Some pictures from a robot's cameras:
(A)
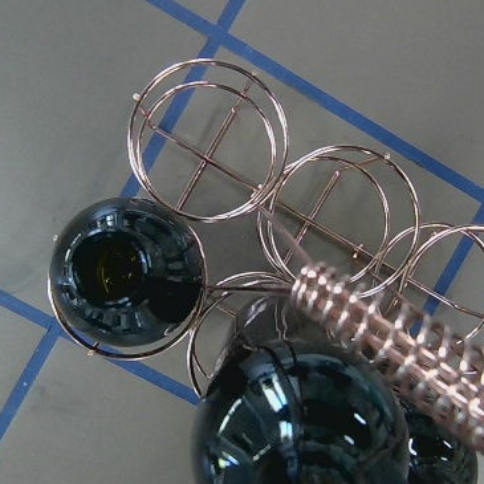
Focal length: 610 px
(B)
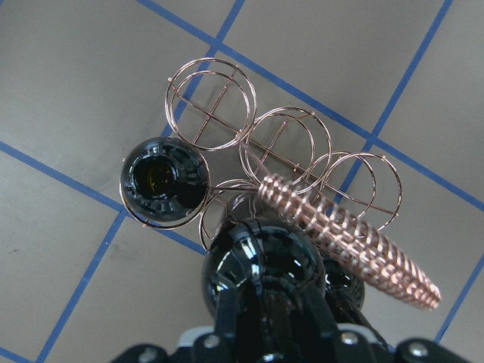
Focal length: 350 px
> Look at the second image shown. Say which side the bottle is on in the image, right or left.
left
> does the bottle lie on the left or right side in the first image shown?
left
